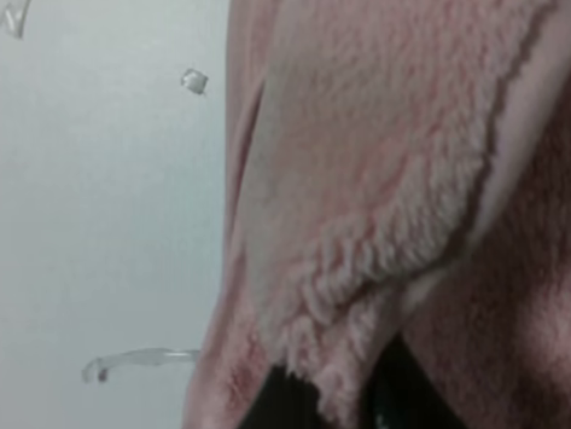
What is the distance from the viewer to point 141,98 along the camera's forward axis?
209 millimetres

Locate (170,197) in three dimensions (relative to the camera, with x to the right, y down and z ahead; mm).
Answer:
(-32, -5, 208)

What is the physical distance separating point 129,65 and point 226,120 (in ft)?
0.11

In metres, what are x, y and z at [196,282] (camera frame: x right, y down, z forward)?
(-0.025, 0.019, 0.207)

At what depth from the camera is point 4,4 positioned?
0.22 metres

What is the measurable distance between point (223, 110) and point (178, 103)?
14 mm

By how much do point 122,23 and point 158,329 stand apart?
87 mm

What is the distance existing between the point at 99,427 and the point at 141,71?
10.4 cm

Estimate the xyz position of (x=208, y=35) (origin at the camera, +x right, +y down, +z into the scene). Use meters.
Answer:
(-0.021, -0.049, 0.200)

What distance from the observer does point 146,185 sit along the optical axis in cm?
21.0

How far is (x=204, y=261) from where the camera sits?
0.20 metres

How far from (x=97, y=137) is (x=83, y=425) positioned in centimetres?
8.5

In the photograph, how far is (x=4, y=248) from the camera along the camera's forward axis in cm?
22.5

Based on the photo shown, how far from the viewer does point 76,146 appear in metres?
0.22

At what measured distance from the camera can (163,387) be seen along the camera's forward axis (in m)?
0.21

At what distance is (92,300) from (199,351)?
4.4 centimetres

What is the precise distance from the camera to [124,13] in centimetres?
20.7

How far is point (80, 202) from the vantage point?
217mm
